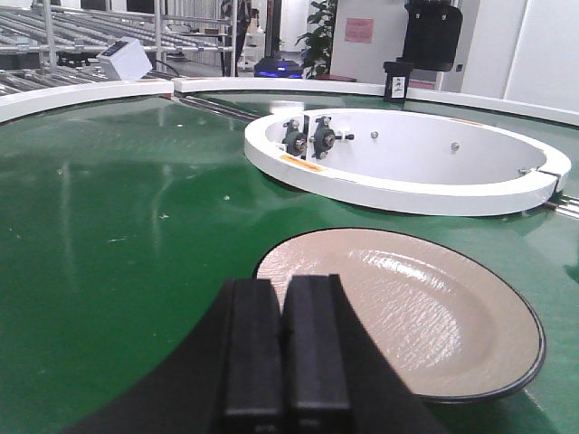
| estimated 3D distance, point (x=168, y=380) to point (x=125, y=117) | 1.00 meters |
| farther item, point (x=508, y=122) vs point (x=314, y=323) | point (x=508, y=122) |
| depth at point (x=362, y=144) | 1.14 meters |
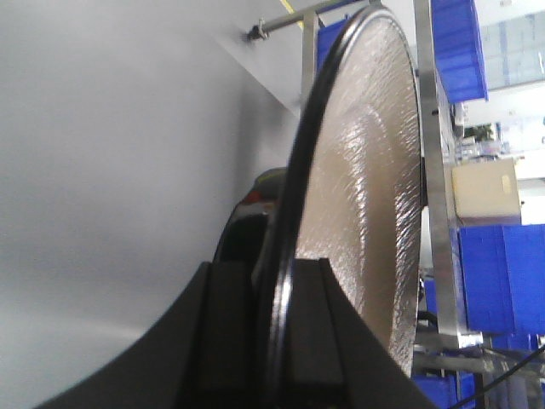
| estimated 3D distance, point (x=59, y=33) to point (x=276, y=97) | 1.32 meters |
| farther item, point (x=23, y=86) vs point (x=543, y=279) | point (x=543, y=279) |
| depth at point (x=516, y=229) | 1.61 meters |
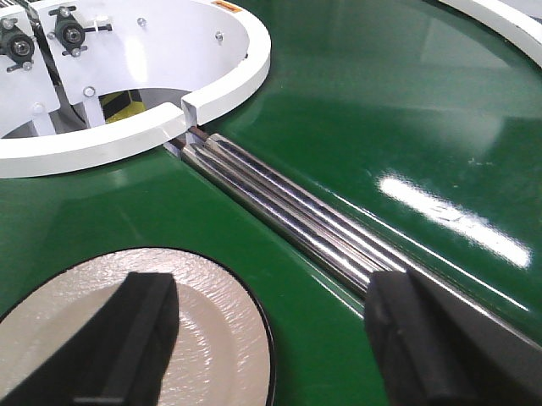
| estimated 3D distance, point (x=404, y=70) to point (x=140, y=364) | 0.77 meters |
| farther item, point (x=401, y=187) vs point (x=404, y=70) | point (x=404, y=70) |
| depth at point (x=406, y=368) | 0.09 meters |
